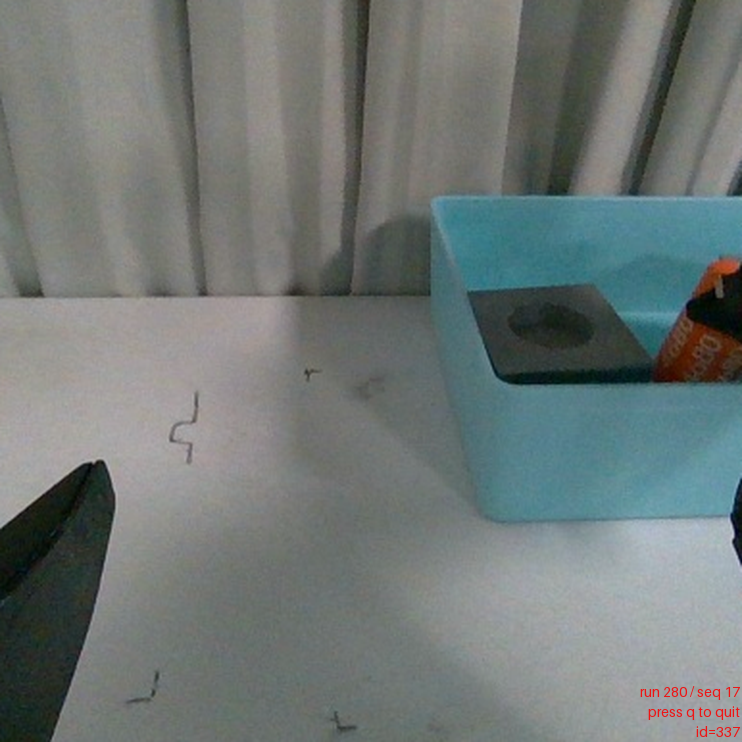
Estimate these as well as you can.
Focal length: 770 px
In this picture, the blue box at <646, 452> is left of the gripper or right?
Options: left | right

right

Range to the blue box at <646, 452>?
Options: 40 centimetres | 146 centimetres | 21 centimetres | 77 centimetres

40 centimetres

